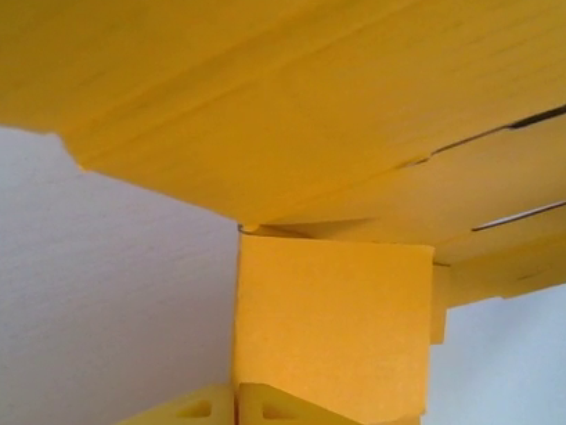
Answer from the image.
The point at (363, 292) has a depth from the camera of 12 cm.
